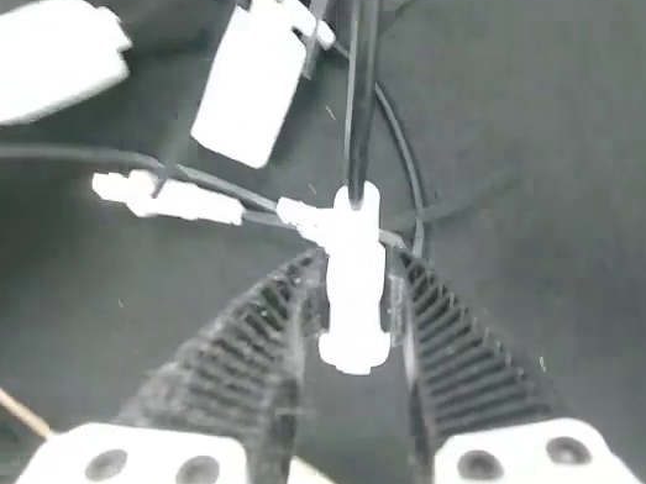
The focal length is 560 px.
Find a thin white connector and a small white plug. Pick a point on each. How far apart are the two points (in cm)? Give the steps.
Thin white connector: pixel (162, 198), depth ≈ 22.2 cm
Small white plug: pixel (355, 316), depth ≈ 12.3 cm
Difference in the image plane ≈ 8.5 cm
Depth difference = 22.2 - 12.3 = 9.9 cm
Straight-line distance = √(difference in the image plane² + depth difference²) = √(8.5² + 9.9²) = 13.0 cm
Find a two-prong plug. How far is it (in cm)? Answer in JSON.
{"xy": [253, 75], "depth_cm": 20.4}
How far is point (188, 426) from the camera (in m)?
0.080
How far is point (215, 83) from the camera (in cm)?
20.5
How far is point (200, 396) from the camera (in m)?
0.085
